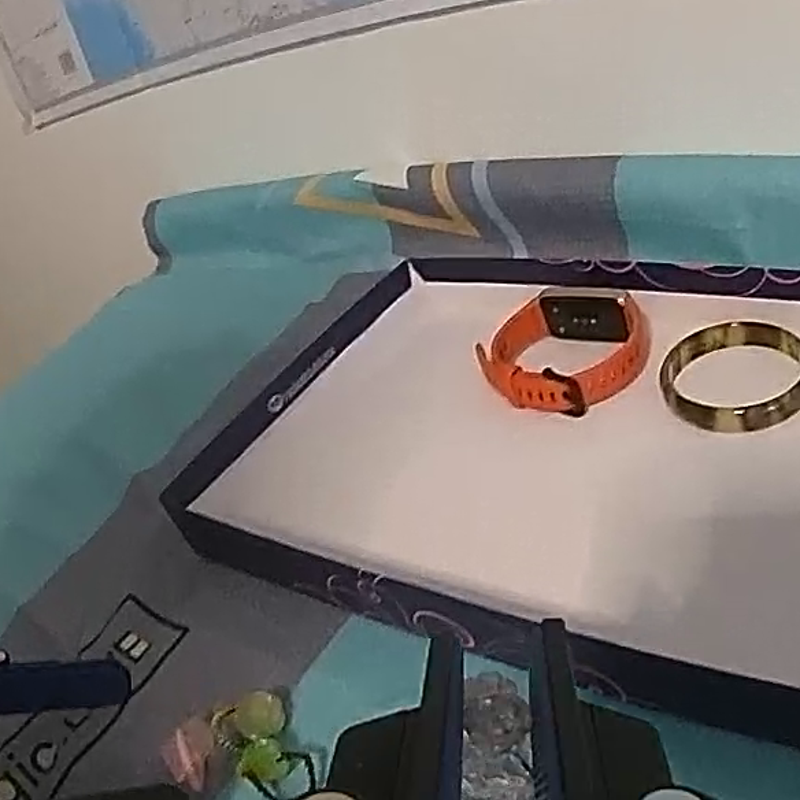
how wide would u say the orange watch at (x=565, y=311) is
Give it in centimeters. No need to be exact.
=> Close to 7 centimeters.
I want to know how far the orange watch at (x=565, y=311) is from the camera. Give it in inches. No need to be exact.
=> Maybe 14 inches.
